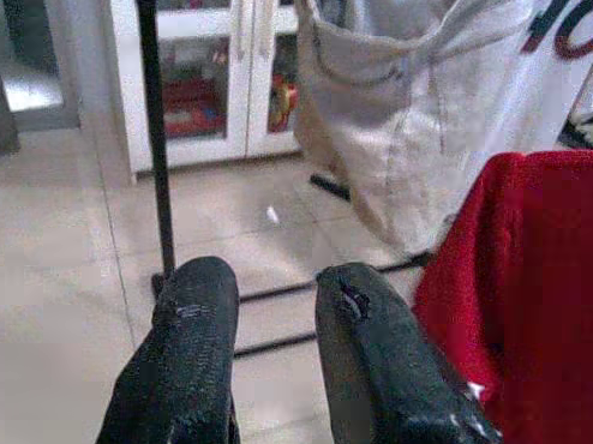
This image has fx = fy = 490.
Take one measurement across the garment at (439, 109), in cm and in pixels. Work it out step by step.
Actual span ≈ 43.2 cm
Edge pixels: (299, 109), (570, 109)
Span in pixels = 570 - 299 = 271 px
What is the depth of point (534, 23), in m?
0.708
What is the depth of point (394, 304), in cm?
7.7
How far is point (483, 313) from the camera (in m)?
0.387
